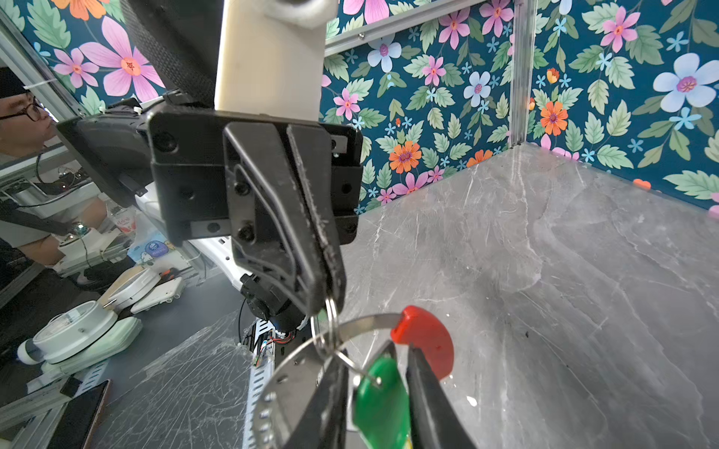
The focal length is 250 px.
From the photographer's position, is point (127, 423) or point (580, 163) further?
point (580, 163)

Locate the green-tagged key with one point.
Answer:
[383,400]

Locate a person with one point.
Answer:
(23, 112)

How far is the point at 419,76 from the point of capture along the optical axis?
0.67 m

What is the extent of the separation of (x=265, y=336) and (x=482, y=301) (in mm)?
399

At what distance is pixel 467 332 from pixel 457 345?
2.5cm

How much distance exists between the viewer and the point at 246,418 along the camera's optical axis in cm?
38.2

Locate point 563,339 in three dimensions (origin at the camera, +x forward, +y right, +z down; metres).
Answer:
(0.355, 0.261, 0.162)

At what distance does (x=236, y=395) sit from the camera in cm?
41.3

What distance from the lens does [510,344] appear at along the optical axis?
368 mm

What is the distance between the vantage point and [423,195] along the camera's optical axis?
2.331ft

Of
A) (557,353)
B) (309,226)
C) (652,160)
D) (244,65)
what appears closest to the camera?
(309,226)

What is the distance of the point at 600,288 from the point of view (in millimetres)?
393

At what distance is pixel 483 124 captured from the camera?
2.598 feet

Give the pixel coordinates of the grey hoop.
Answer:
[280,373]

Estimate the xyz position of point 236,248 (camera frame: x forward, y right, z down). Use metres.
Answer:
(0.121, -0.068, 0.014)

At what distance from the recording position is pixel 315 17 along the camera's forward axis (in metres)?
0.10

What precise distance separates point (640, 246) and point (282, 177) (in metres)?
0.59

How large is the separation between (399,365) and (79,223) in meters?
1.26

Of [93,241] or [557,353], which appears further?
[93,241]
